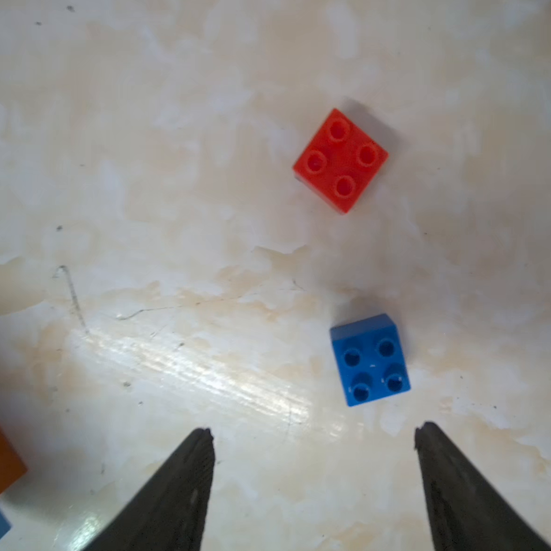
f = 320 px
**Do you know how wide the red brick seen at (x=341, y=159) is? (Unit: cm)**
3.2 centimetres

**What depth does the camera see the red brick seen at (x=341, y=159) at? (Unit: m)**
0.144 metres

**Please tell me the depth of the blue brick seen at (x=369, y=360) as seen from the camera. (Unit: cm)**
15.1 centimetres

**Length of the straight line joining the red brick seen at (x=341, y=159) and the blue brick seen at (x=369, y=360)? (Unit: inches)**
3.5 inches

